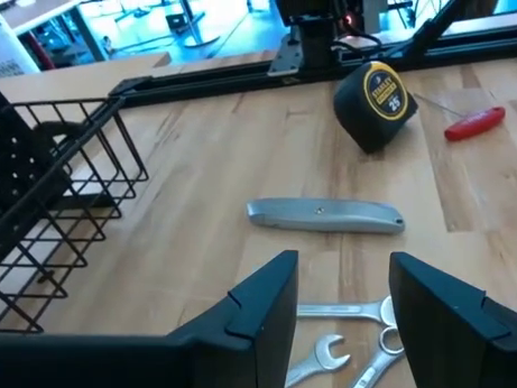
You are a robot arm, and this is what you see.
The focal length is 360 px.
Do your fingertips sit left of the tape measure at pixel (376, 103)?

Yes

For moving the grey utility knife at pixel (325, 215) to the tape measure at pixel (376, 103), state the direction in the image: up or down.

up

